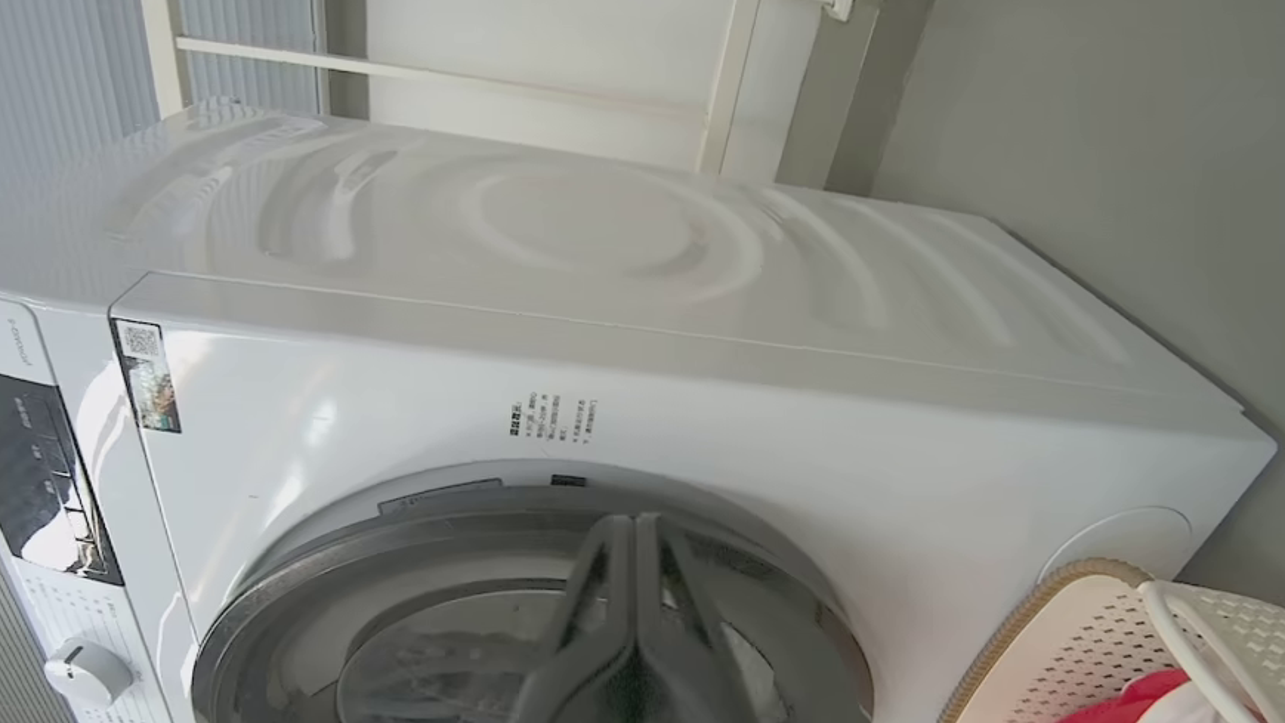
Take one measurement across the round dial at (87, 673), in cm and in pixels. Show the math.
True span ≈ 5.6 cm
Edge pixels: (62, 645), (113, 702)
Span in pixels = √((113 − 62)² + (702 − 645)²) = 76 px
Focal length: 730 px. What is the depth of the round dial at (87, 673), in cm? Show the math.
Depth = focal length × true span / span in pixels = 730 × 5.6 / 76 = 53.8 cm
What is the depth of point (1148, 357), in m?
0.510
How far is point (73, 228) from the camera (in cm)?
43.5
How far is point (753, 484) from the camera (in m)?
0.437
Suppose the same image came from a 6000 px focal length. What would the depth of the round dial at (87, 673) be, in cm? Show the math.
Depth = focal length × true span / span in pixels = 6000 × 5.6 / 76 = 442.1 cm
